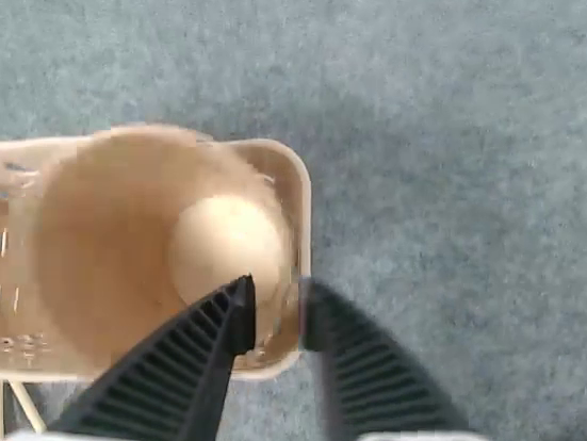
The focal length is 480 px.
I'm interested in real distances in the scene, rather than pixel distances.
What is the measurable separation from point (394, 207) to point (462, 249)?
4.9 centimetres

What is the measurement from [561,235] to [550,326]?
0.185ft

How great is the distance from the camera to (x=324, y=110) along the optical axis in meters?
0.322

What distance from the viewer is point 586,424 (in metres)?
0.291

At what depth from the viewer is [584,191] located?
0.313 meters

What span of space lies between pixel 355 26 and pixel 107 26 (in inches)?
6.80

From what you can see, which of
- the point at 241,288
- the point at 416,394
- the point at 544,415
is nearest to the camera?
the point at 416,394

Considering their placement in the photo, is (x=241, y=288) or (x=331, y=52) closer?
(x=241, y=288)

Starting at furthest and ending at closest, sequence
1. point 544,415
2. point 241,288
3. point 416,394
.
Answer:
point 544,415, point 241,288, point 416,394

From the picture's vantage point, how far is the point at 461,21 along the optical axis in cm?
33.2

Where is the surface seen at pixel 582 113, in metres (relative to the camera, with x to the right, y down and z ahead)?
(0.188, -0.070, 0.322)

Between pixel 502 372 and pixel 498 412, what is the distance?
0.076 ft

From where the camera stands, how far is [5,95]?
325 millimetres

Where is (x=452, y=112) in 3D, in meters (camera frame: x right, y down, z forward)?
(0.104, -0.071, 0.322)

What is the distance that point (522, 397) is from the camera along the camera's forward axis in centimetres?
29.3

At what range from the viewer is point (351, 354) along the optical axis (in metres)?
0.102

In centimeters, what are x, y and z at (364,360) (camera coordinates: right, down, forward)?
(1.5, 2.9, 10.1)

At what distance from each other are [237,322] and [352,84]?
242mm

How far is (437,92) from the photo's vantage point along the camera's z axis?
32.4cm

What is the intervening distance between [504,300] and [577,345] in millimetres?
49

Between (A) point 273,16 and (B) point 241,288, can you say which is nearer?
(B) point 241,288

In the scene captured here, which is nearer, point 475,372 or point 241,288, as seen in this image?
point 241,288

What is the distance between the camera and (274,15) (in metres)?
0.334
